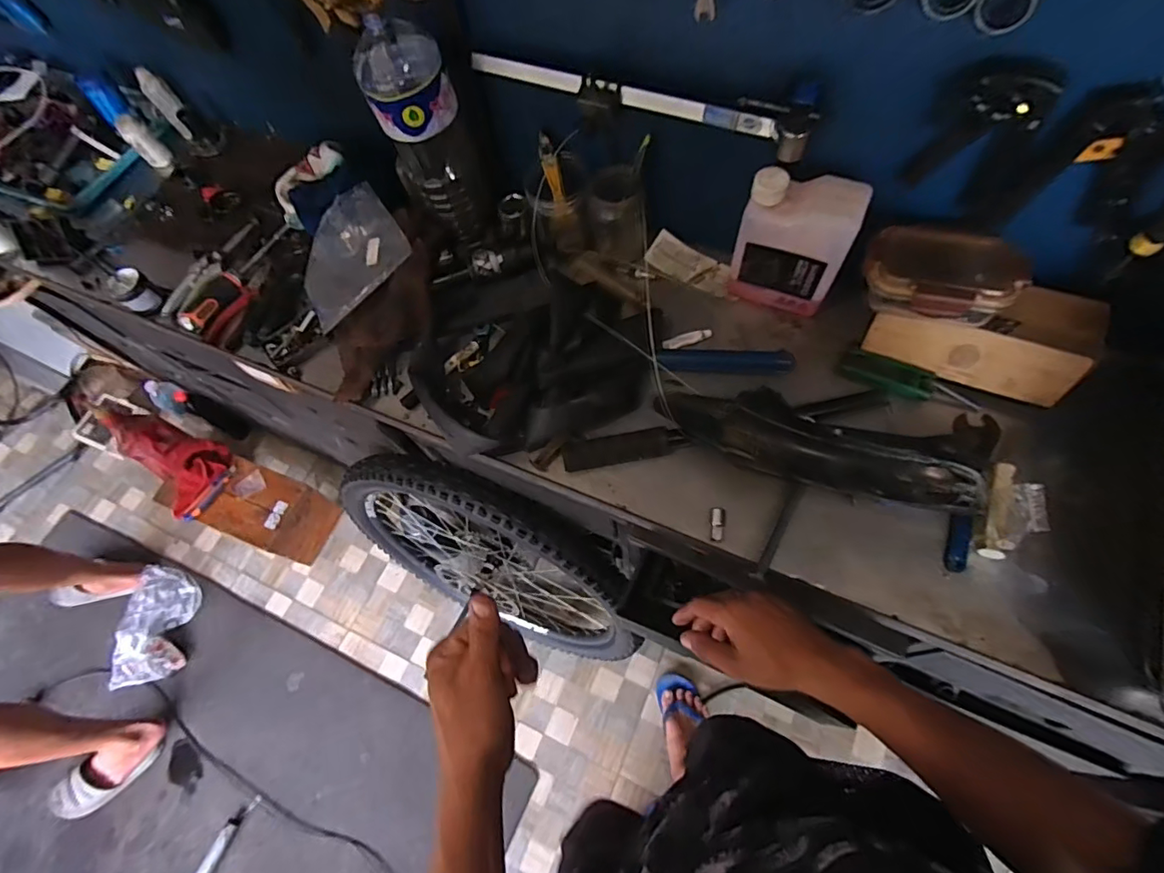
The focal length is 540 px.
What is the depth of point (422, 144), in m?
0.666
